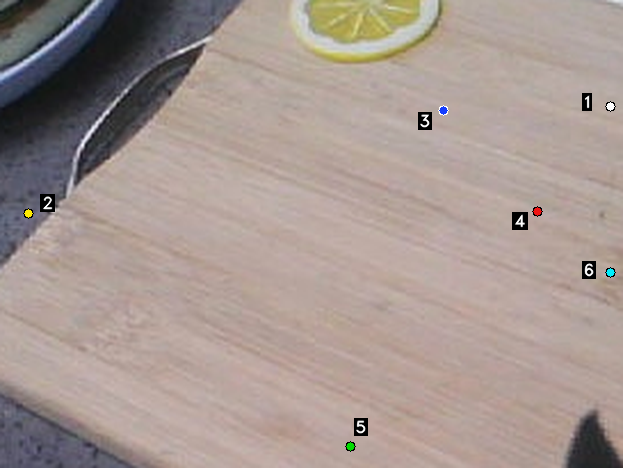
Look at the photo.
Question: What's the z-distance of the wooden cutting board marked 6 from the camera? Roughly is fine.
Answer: 35cm.

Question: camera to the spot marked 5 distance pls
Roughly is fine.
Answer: 32cm.

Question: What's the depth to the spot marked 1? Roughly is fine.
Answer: 39cm.

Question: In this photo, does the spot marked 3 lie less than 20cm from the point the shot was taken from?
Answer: No.

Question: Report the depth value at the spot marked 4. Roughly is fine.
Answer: 37cm.

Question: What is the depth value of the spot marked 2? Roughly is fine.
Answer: 42cm.

